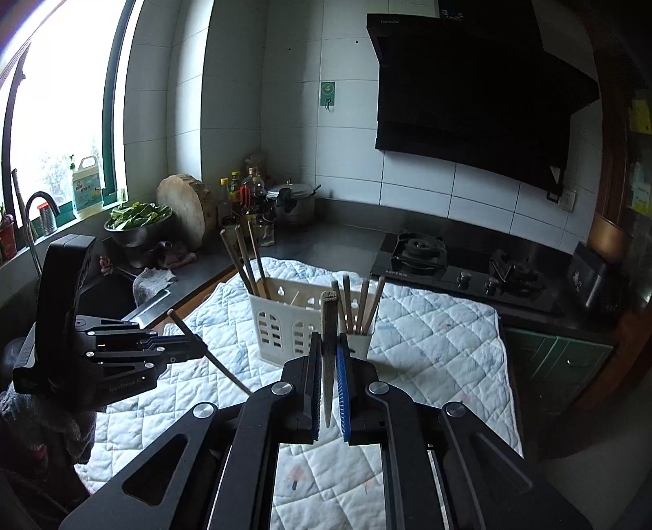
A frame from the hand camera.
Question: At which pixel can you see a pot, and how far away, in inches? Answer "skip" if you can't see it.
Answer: 293,202, 39 in

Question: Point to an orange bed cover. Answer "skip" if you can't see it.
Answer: skip

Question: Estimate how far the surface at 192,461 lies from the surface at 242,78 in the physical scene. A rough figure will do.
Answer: 52 in

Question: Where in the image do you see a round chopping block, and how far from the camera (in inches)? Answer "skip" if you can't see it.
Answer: 183,212, 31 in

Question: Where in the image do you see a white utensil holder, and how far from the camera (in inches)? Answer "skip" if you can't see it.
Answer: 293,326, 14 in

